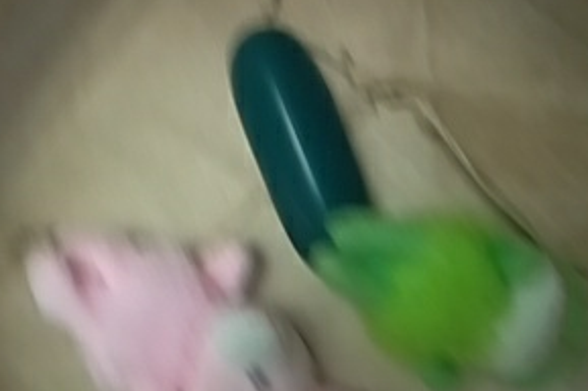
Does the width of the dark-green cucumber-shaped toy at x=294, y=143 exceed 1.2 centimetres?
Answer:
yes
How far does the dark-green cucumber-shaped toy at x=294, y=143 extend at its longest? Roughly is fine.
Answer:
about 6 centimetres
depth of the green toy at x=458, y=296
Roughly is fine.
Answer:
about 17 centimetres
